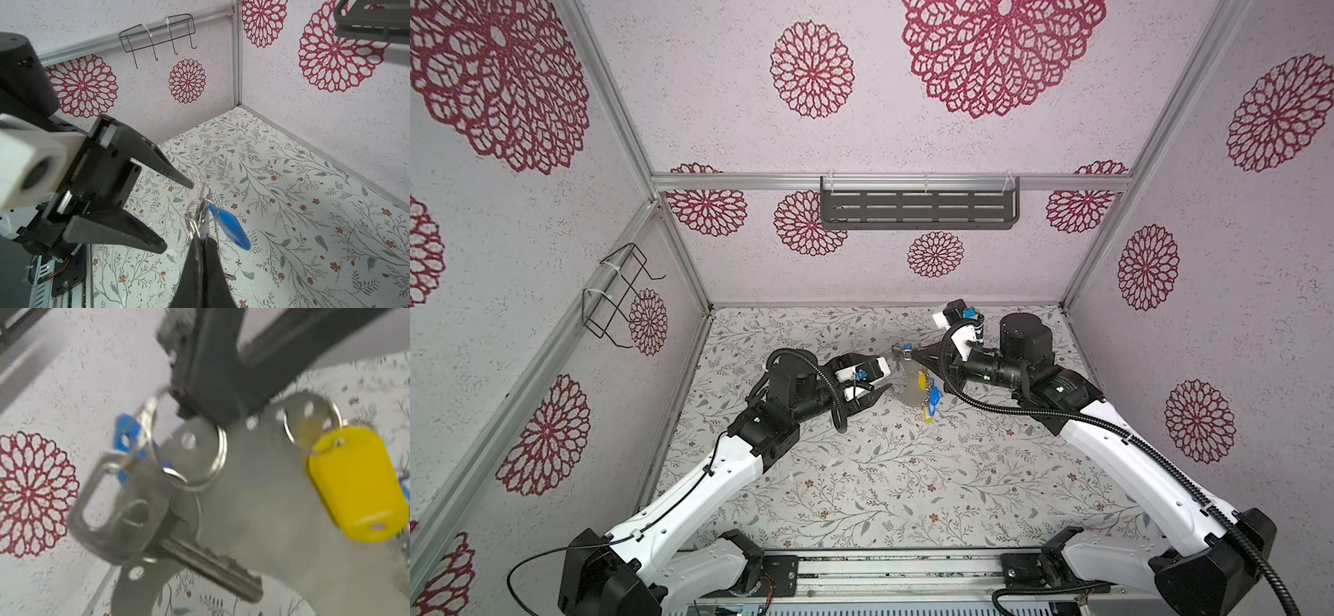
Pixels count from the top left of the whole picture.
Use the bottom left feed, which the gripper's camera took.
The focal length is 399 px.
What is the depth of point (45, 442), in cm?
61.1
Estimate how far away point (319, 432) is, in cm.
11.0
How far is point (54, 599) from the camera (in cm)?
61.3
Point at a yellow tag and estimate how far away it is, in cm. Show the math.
Pixel: (356, 483)
Edge pixels: (322, 500), (394, 470)
Apparent span = sqrt((394 - 322)^2 + (500 - 470)^2) = 78 px
Real span: about 2.2 cm
Depth = focal length * real span / apparent span = 399 * 2.2 / 78 = 11.3 cm
